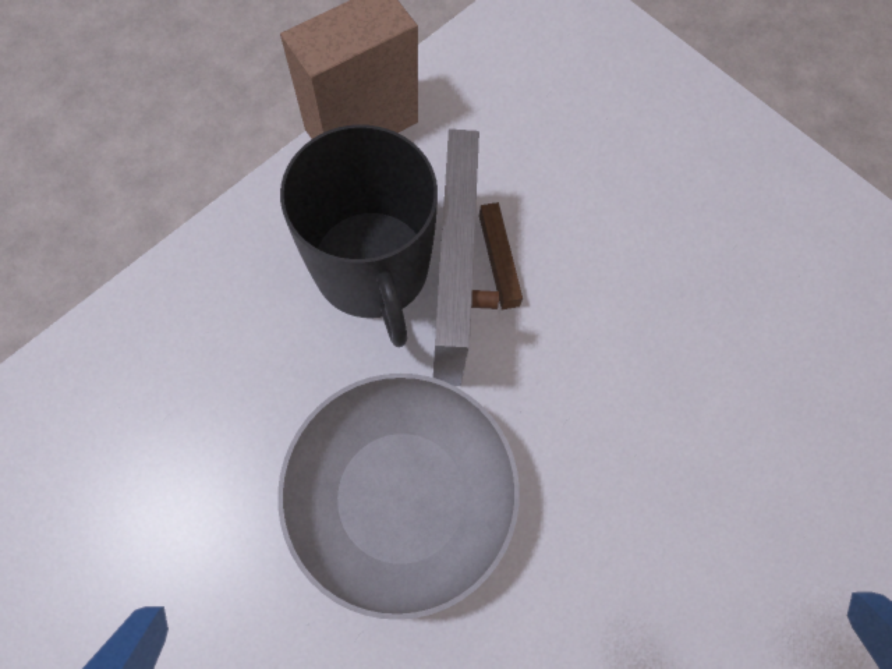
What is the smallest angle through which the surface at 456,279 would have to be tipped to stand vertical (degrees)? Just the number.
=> 90
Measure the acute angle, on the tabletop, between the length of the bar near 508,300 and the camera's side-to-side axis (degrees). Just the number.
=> 79
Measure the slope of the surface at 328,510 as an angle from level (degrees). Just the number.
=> 36
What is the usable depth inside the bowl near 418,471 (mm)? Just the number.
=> 46
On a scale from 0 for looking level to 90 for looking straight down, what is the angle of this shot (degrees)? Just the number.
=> 71
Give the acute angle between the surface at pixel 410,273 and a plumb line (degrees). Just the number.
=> 2
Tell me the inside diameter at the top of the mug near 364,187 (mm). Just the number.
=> 92
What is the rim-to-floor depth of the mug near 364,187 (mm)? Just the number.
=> 103
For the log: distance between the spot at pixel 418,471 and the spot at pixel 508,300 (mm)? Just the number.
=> 138
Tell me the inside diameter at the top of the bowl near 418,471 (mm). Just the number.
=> 142
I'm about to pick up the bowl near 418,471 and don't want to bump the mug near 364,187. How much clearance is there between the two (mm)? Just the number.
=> 18
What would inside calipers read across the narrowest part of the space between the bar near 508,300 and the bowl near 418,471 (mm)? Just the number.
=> 85
